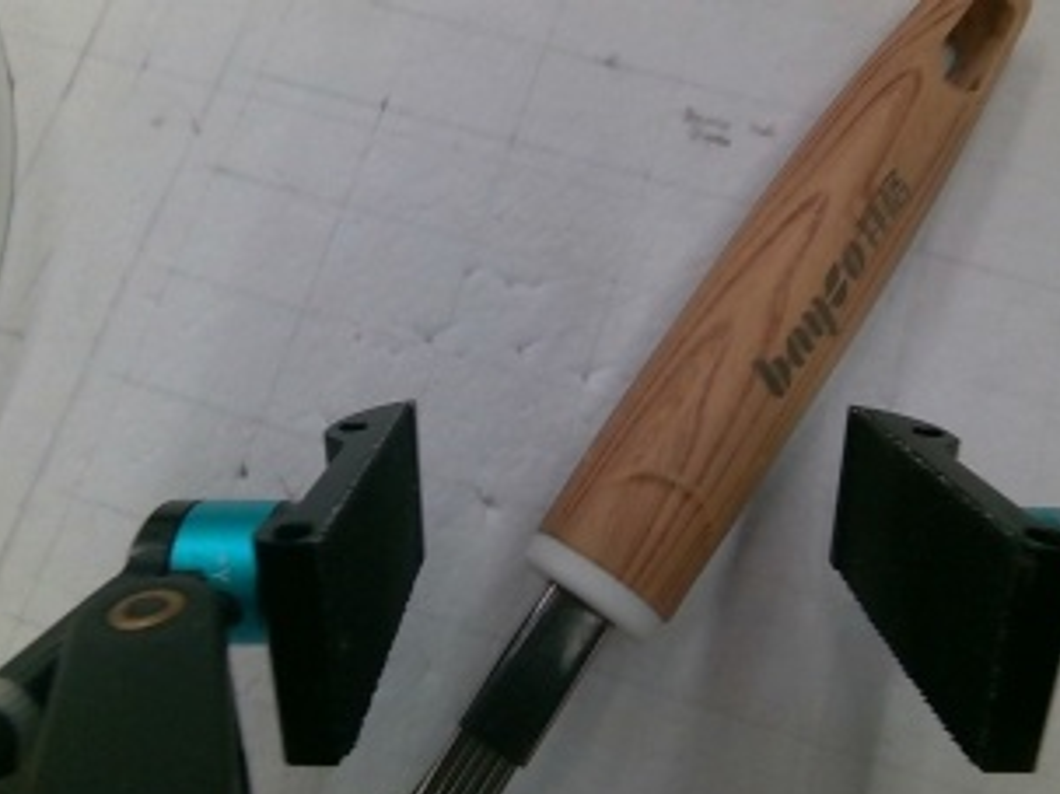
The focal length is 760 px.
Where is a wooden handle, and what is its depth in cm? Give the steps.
Position in the image: (767, 344)
Edge pixels: (727, 249), (856, 334)
Size in pixels = sqrt((856 - 727)^2 + (334 - 249)^2) = 154 px
True size: about 2.1 cm
Distance = focal length * true size / size in pixels = 760 * 2.1 / 154 = 10.4 cm
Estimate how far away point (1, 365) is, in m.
0.123
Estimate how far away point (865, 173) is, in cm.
10.6
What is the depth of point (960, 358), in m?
0.121
